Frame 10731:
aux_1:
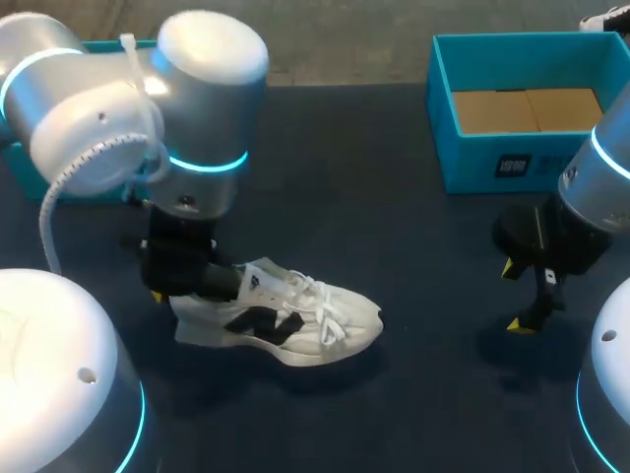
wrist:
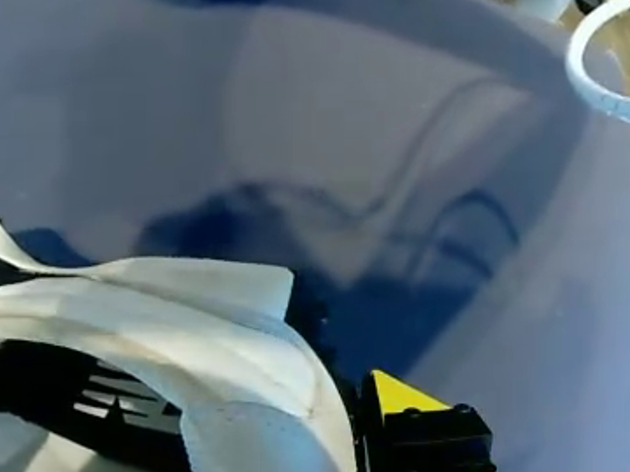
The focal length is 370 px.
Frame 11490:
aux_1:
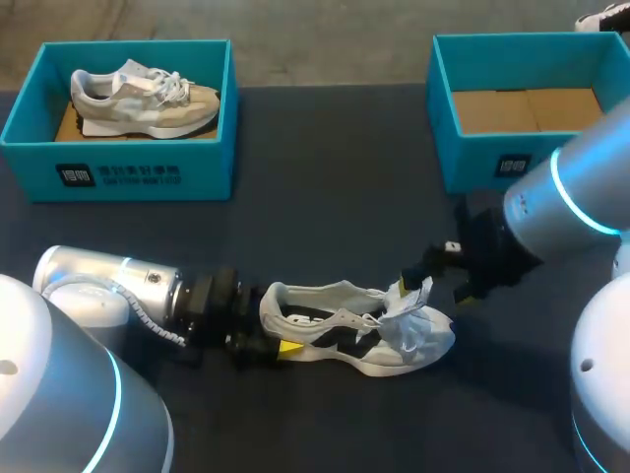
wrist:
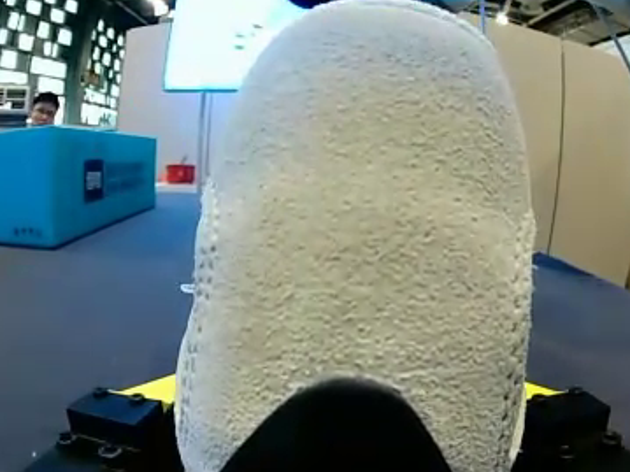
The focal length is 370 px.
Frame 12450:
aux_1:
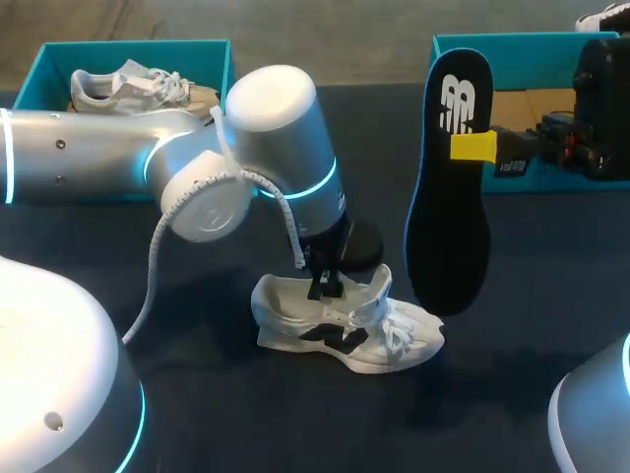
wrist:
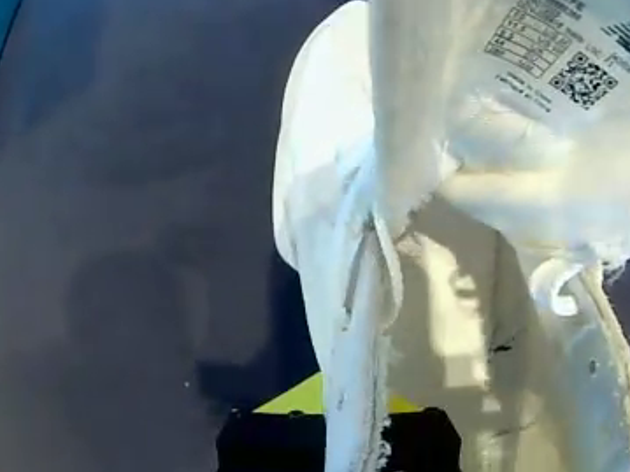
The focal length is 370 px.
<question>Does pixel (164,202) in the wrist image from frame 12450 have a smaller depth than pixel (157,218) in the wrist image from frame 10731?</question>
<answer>Yep</answer>
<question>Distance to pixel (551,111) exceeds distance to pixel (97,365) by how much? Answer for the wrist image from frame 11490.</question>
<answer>182.9 cm</answer>
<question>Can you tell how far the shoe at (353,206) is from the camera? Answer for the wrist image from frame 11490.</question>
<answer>5.3 cm</answer>
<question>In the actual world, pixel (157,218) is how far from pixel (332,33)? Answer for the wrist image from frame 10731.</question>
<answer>20.5 cm</answer>
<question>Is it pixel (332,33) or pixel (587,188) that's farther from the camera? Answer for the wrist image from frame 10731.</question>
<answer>Pixel (587,188)</answer>
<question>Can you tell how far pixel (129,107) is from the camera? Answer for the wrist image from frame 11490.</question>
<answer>219.1 cm</answer>
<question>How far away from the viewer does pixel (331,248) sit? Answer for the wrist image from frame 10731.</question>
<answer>26.5 cm</answer>
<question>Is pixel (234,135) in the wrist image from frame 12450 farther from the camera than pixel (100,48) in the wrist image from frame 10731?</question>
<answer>Nope</answer>
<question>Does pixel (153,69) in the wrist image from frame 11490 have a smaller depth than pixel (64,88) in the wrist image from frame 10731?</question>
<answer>Nope</answer>
